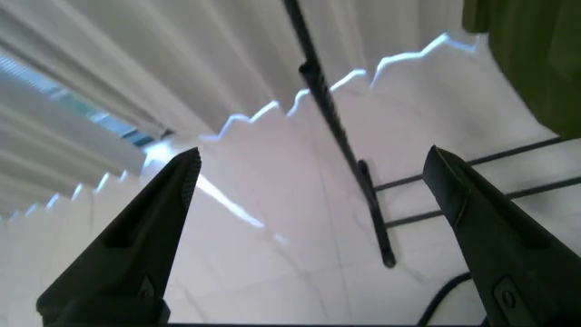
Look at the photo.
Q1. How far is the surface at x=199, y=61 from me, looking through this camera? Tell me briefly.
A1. 46.7 in.

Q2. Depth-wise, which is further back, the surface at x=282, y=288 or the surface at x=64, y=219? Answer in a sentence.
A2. The surface at x=64, y=219 sits farther back.

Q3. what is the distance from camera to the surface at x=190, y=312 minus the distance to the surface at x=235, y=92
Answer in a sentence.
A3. My estimate is -8.4 in.

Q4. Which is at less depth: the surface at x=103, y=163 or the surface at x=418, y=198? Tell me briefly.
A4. Going with the surface at x=418, y=198.

